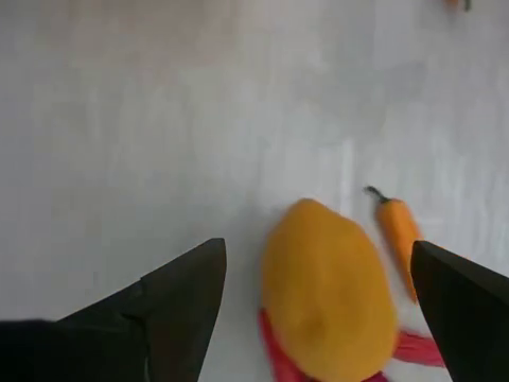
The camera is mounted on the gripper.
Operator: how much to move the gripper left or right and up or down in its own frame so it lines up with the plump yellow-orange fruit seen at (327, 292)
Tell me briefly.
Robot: Go 4 mm right and 23 mm down.
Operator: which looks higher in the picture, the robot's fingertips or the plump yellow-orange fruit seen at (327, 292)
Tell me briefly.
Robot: In the picture, the robot's fingertips appear higher than the plump yellow-orange fruit seen at (327, 292).
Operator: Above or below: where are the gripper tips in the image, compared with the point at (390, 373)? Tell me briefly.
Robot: The gripper tips appear above the point at (390, 373) in the image.
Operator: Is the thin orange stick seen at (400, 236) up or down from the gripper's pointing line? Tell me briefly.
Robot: You'd move down.
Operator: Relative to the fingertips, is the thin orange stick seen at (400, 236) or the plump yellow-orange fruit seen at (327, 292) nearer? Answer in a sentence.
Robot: Of the thin orange stick seen at (400, 236) and the plump yellow-orange fruit seen at (327, 292), the manipulator's fingertips sit nearer to the plump yellow-orange fruit.
